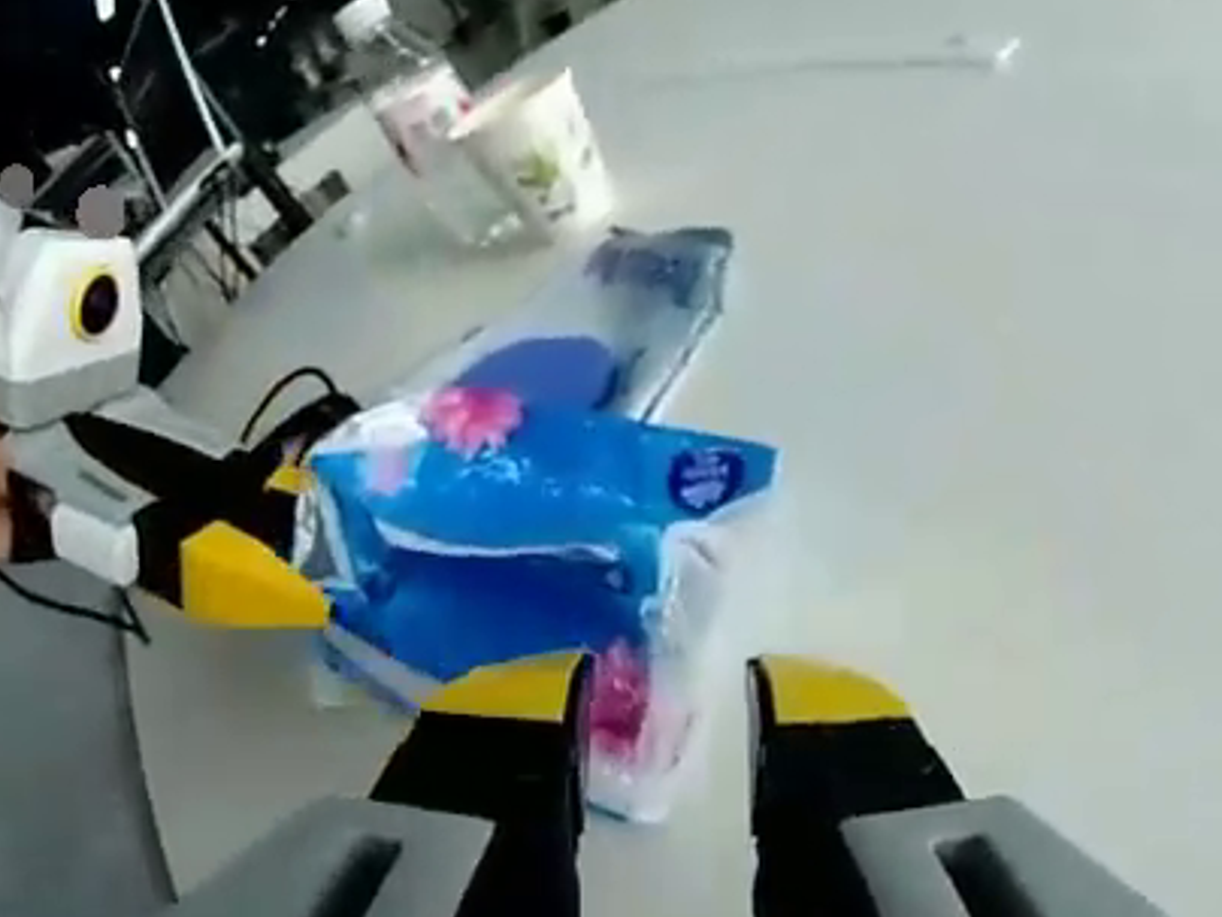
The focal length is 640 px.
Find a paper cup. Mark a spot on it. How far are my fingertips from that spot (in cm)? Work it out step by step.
Where the fingertips would meet: pixel (708, 636), depth ≈ 12.8 cm
Paper cup: pixel (530, 143), depth ≈ 29.9 cm
Forward = object depth - fingertip depth = 29.9 - 12.8 = 17.1 cm
Right of the fingertips ≈ -7.3 cm
Down from the fingertips ≈ -17.1 cm
Straight-line distance = sqrt(forward^2 + right^2 + down^2) = sqrt(17.1^2 + (-7.3)^2 + (-17.1)^2) = 25.3 cm
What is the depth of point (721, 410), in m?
0.205
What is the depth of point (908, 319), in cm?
19.6
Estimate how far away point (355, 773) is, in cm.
15.7
